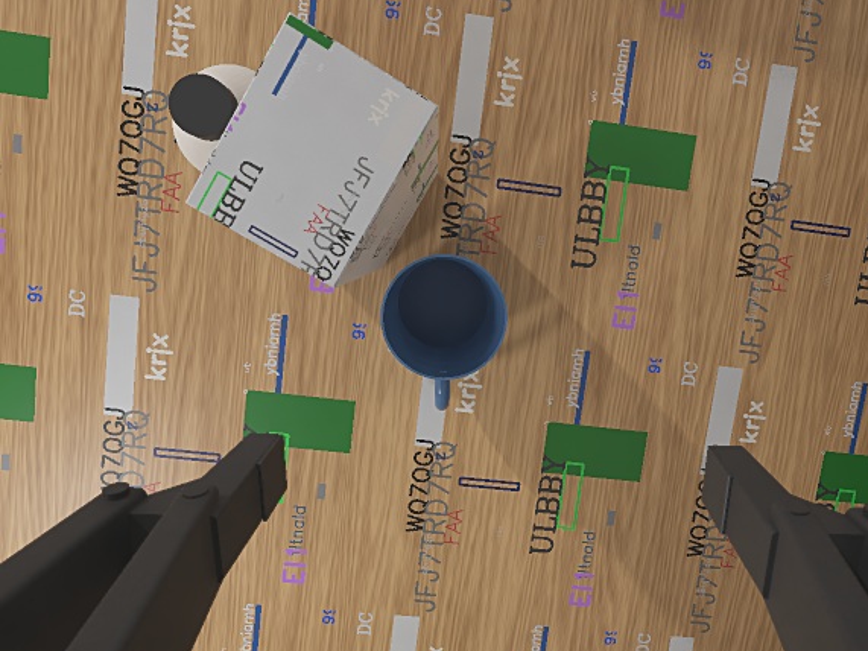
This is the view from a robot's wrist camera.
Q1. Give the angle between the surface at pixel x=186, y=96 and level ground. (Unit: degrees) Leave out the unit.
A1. 0

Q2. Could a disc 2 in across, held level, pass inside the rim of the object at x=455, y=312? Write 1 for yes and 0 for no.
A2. 1

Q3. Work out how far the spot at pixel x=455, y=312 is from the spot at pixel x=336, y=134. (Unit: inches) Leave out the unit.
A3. 10

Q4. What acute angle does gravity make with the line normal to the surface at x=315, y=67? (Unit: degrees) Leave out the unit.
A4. 0

